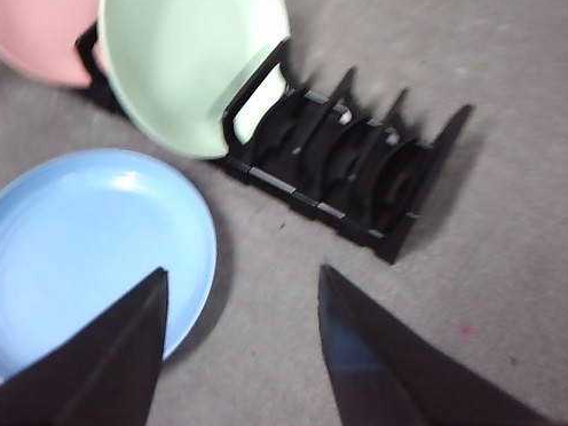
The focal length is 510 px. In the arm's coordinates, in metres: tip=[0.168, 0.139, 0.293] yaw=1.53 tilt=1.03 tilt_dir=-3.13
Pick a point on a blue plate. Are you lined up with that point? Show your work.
Blue plate: at (84, 258)
Where the gripper would land, going straight down: below the image
Error right in the image ≈ -0.148 m
Error up in the image ≈ 0.140 m
Image right, in the arm's axes = (cos(yaw), sin(yaw)) = (cos(1.53), sin(1.53)) = (0.041, 0.999)
Image up, in the arm's axes = (-sin(yaw), cos(yaw)) = (-0.999, 0.041)
Move = error right × image right + error up × image up = -0.148 × (0.041, 0.999) + 0.140 × (-0.999, 0.041) = (-0.146, -0.142) m
Target = tip + move = (0.168, 0.139) + (-0.146, -0.142) = (0.022, -0.003) m
Length of the move = √((-0.146)² + (-0.142)²) = 0.204 m
Lined up (within 0.02 m)? 0.204 ≥ 0.02, so no
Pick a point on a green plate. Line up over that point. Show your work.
Green plate: at (191, 24)
Where the gripper would land, going straight down: below the image
Error right in the image ≈ -0.058 m
Error up in the image ≈ 0.322 m
Image right, in the arm's axes = (cos(yaw), sin(yaw)) = (cos(1.53), sin(1.53)) = (0.041, 0.999)
Image up, in the arm's axes = (-sin(yaw), cos(yaw)) = (-0.999, 0.041)
Move = error right × image right + error up × image up = -0.058 × (0.041, 0.999) + 0.322 × (-0.999, 0.041) = (-0.324, -0.045) m
Target = tip + move = (0.168, 0.139) + (-0.324, -0.045) = (-0.156, 0.094) m
Length of the move = √((-0.324)² + (-0.045)²) = 0.327 m
Lined up before the move (within 0.02 m)? 0.327 ≥ 0.02, so no
